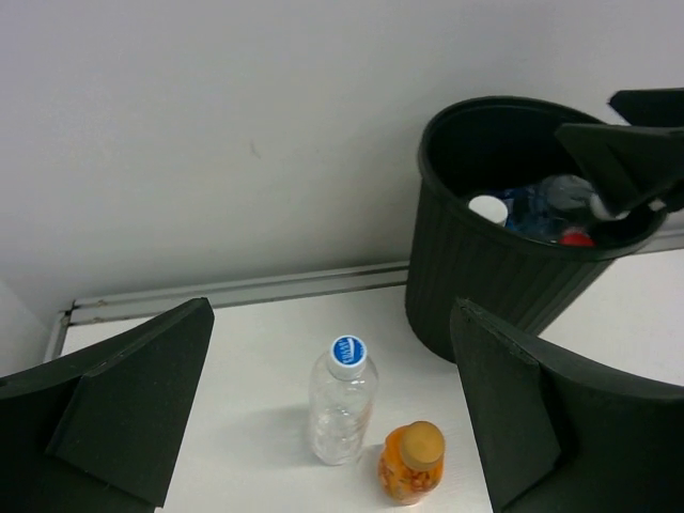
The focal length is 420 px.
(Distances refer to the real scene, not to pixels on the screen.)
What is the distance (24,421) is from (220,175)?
1.615ft

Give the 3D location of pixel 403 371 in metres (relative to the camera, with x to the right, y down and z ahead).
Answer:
(0.075, 0.150, 0.547)

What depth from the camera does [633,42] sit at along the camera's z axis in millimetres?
494

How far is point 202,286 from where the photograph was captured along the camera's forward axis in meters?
0.638

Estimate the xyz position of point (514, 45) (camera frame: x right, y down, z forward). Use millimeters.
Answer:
(191, -239, 470)

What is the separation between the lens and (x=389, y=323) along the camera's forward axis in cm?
59.4

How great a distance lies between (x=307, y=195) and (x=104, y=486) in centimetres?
50.7

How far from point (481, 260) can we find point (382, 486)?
0.269 m

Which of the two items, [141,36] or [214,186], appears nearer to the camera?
[141,36]

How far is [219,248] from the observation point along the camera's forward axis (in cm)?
61.8

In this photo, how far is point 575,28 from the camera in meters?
0.468

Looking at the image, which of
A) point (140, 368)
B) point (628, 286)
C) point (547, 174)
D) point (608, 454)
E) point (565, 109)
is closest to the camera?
point (608, 454)

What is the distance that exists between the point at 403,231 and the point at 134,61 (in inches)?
16.55

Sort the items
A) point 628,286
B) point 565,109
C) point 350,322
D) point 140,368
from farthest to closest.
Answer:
point 628,286 → point 350,322 → point 565,109 → point 140,368

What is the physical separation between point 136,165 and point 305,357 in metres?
0.317

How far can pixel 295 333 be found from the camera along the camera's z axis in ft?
1.893

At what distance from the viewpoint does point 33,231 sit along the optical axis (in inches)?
21.28

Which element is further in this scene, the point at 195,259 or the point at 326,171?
the point at 195,259

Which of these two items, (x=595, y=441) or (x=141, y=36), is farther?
(x=141, y=36)

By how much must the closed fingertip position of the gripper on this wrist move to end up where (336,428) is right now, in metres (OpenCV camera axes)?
(-0.002, 0.140, 0.237)

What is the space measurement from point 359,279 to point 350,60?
0.318m

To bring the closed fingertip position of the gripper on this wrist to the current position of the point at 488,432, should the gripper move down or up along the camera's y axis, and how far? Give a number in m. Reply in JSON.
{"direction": "down", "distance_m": 0.028}

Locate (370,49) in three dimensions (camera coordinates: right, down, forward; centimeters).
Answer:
(2.6, -22.1, 44.5)

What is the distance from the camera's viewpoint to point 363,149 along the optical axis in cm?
53.7

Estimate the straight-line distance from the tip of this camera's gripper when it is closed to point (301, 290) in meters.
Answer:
0.489

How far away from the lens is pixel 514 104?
0.482 meters

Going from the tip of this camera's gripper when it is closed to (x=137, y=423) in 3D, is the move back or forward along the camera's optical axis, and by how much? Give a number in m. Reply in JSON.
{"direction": "back", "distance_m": 0.050}
